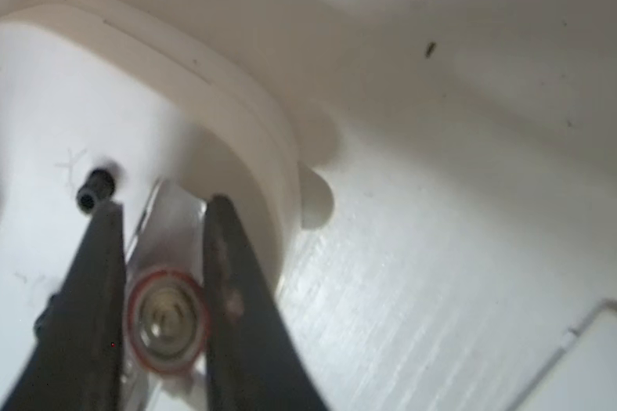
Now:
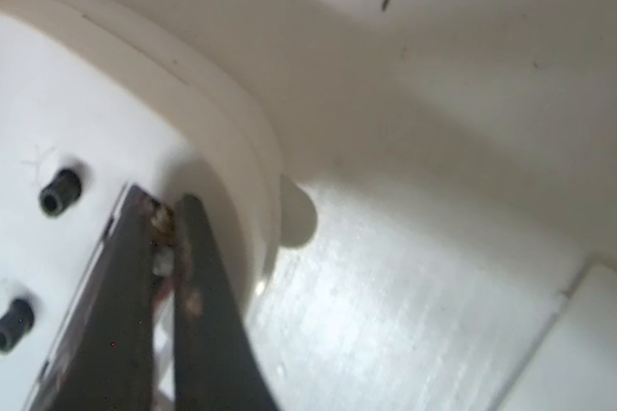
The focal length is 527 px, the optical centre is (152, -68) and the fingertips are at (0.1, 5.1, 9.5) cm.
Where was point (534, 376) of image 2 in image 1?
[536, 403]
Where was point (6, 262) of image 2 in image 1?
[43, 260]
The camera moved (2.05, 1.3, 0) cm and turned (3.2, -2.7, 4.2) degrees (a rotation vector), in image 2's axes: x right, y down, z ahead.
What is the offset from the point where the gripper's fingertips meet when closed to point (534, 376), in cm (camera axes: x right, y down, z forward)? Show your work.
Match in image 1: (536, 403)
Lens distortion: small
With the camera's turn undone = (536, 403) rotated by (-3.2, 2.7, -4.2) degrees = (636, 445)
Parallax in x = 636 − 534 = 102 px
Pixels from centre = 636 − 152 = 484 px
Depth = (focal length × move right − pixels from centre × move ahead) / parallax = (527 × 2.05 − 484 × 0) / 102 = (1080.35 − 0) / 102 = 1080.35 / 102 = 10.6 cm
Right of the camera ≈ 7.7 cm
Down from the camera ≈ 8.4 cm
From the fingertips = (right, down, depth) − fingertips = (7.7, 8.4, 10.6) − (0.1, 5.1, 9.5) = (7.6, 3.3, 1.1) cm
Between the fingers? no
